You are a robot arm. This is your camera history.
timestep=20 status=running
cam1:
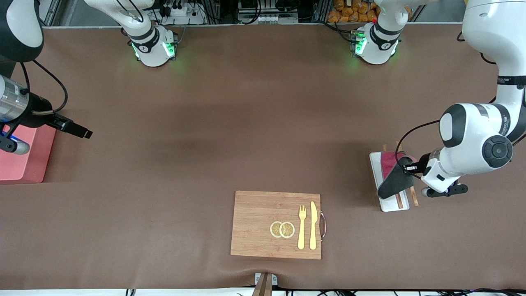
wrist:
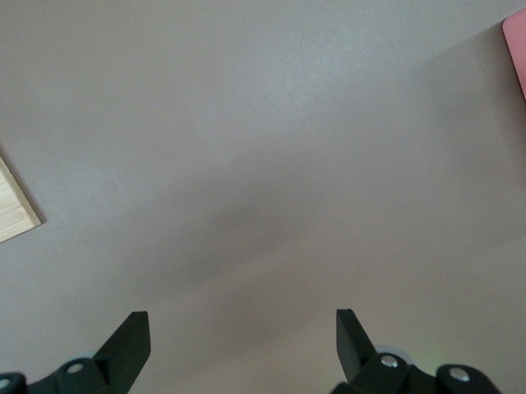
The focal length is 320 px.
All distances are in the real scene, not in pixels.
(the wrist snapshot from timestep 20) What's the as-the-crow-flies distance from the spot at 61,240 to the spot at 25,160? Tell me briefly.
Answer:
150mm
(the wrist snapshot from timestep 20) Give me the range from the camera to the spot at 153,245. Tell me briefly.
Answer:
Around 564mm.
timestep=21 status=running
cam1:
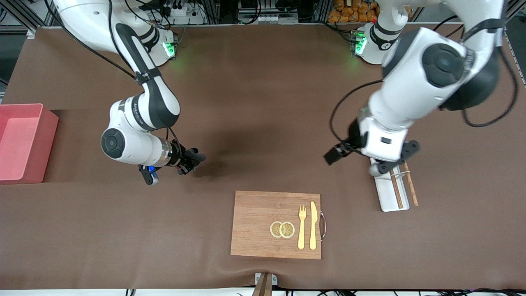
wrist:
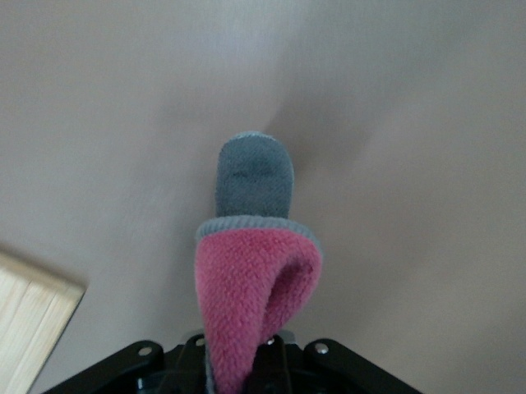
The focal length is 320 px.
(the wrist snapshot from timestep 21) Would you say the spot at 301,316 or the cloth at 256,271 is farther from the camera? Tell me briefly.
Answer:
It's the spot at 301,316.
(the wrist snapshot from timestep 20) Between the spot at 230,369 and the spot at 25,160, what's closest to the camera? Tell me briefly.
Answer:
The spot at 25,160 is in front.
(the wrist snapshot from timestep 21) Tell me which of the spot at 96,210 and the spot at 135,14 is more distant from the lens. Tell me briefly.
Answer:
That's the spot at 96,210.
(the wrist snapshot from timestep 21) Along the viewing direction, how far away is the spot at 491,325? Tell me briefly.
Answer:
About 331mm.
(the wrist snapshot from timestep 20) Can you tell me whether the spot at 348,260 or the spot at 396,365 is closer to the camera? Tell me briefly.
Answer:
The closer one is the spot at 396,365.
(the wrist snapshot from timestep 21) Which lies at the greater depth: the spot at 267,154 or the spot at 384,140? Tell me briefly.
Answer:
The spot at 384,140, by depth.
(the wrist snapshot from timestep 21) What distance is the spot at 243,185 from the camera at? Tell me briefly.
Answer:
I'd estimate 156mm.
